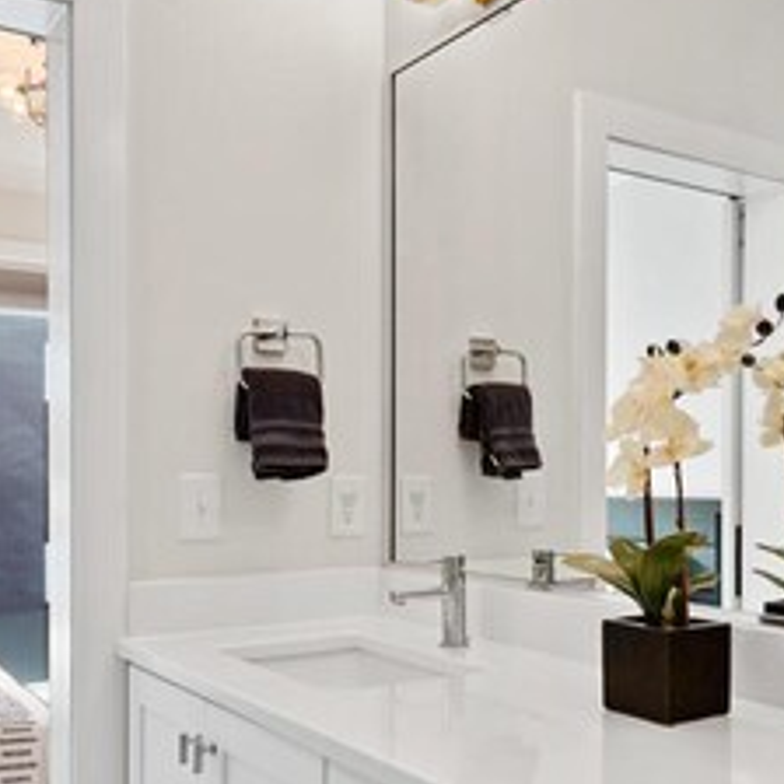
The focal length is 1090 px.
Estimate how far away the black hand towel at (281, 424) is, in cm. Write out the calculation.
Edge pixels: (279, 366), (279, 482)
Actual size ≈ 20.9 cm
Size in the image = 482 − 366 = 116 px
Depth = focal length × actual size ÷ size in the image = 1090 × 20.9 ÷ 116 = 196.4 cm
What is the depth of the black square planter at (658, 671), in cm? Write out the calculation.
Edge pixels: (600, 671), (732, 671)
Actual size ≈ 16.3 cm
Size in the image = 732 − 600 = 132 px
Depth = focal length × actual size ÷ size in the image = 1090 × 16.3 ÷ 132 = 134.6 cm
